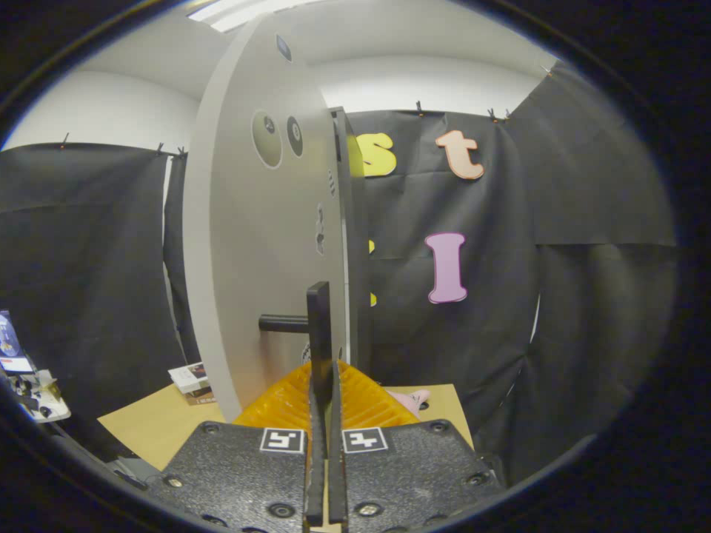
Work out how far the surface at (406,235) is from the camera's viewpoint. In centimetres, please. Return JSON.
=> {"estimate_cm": 96.5}
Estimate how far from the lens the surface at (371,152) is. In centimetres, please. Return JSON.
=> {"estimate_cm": 95.2}
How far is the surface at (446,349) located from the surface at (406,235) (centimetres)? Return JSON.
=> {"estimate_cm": 60.9}
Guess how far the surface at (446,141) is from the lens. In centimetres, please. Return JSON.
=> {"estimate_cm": 88.7}
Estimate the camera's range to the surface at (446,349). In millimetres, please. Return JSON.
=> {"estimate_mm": 971}
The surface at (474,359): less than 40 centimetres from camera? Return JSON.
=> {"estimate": false}
